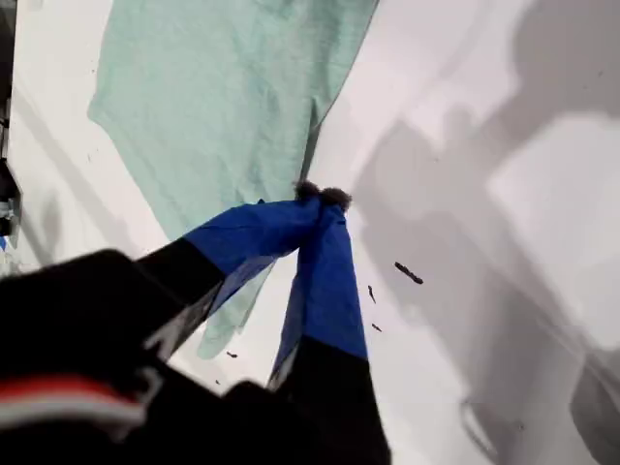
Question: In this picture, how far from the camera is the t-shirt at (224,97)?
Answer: 290 millimeters

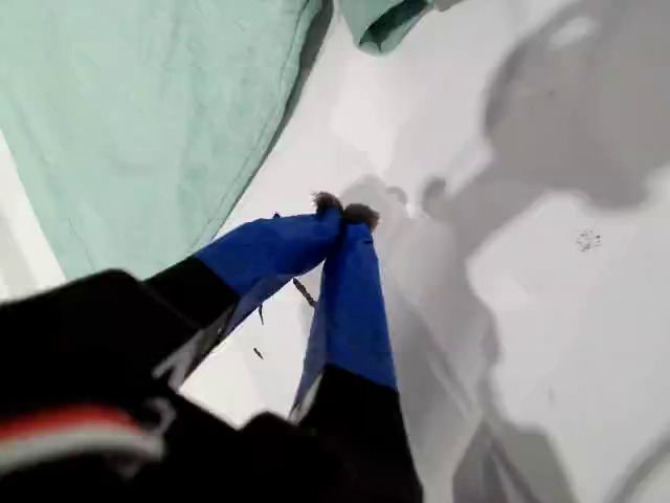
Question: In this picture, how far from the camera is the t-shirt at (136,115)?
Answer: 258 millimeters

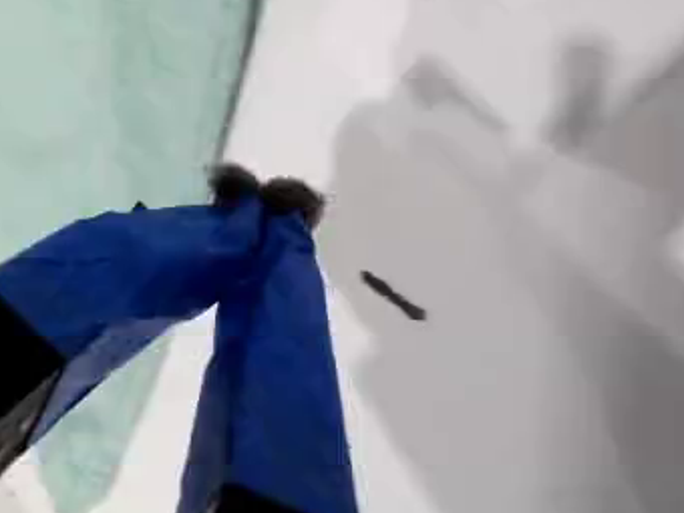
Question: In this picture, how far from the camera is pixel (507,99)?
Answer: 162 millimeters

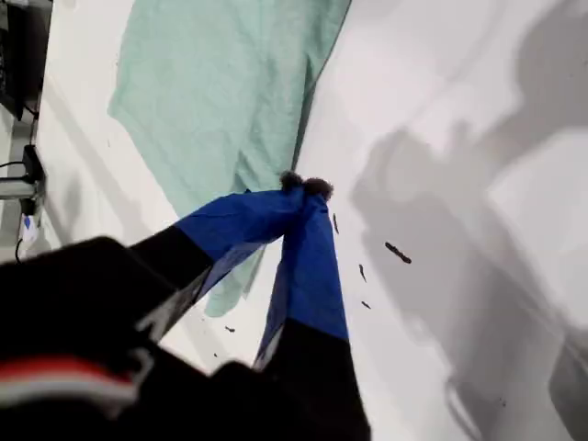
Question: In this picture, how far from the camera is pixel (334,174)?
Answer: 246 millimeters

